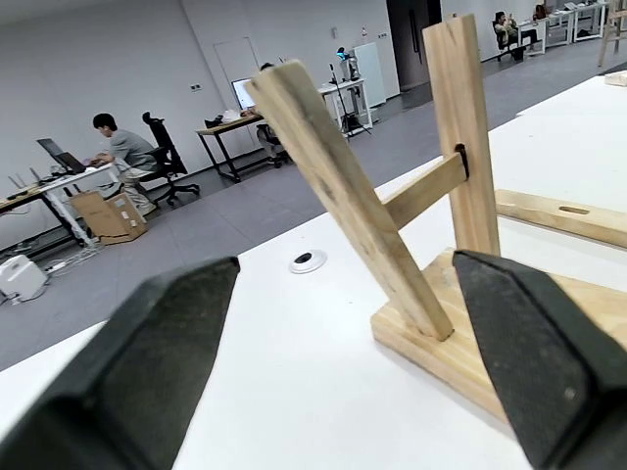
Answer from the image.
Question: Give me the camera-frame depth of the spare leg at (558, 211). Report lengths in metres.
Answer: 0.344

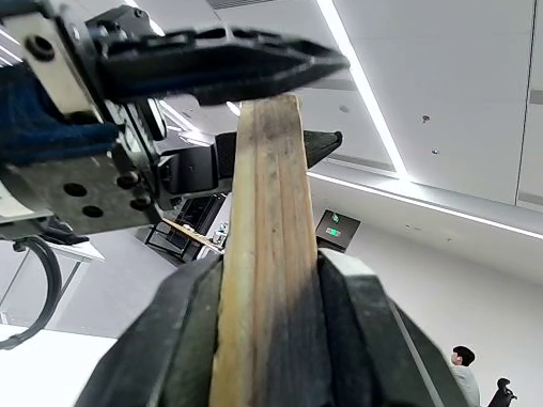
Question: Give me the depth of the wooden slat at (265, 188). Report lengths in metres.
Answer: 0.113

